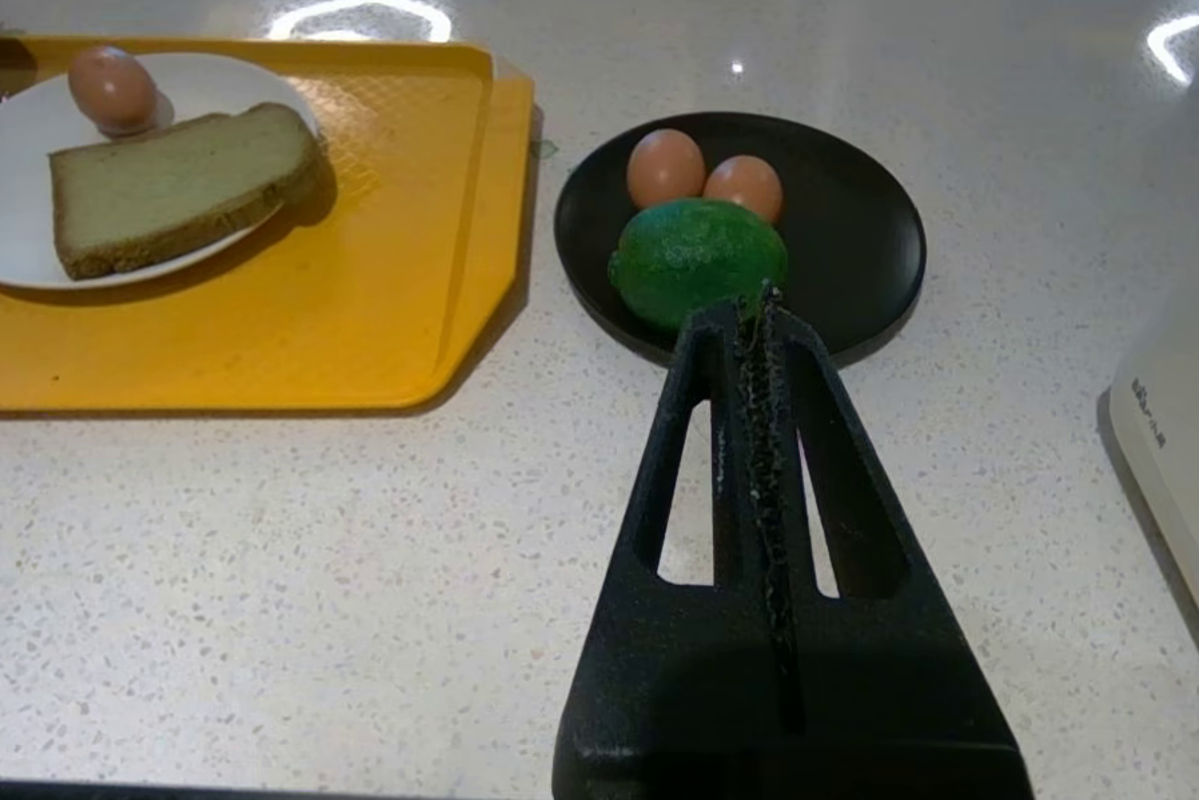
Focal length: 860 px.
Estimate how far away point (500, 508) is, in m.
0.377
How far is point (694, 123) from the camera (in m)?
0.528
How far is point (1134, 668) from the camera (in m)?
0.349
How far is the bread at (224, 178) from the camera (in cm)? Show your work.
Physical size: about 13.5 cm
Edge pixels: (54, 220), (321, 155)
Size in pixels = sqrt((321 - 54)^2 + (220 - 155)^2) = 275 px
Distance from the camera = focal length * physical size / size in pixels = 860 * 13.5 / 275 = 42.2 cm
